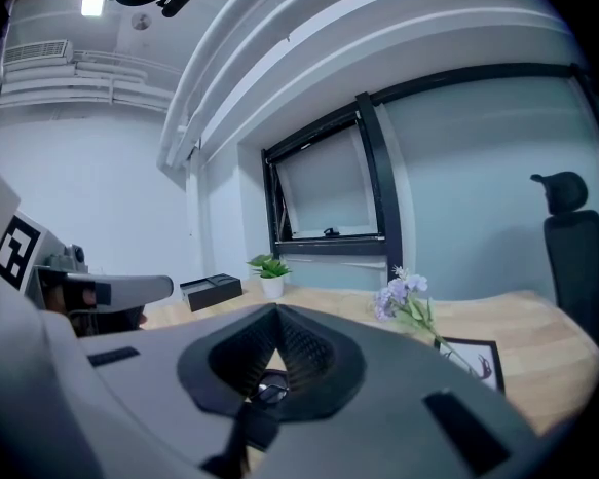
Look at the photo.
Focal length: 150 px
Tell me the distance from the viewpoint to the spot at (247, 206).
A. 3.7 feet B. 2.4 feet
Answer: A. 3.7 feet
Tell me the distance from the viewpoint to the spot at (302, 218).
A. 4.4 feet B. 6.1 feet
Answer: A. 4.4 feet
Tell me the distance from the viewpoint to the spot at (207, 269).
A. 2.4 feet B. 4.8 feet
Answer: B. 4.8 feet
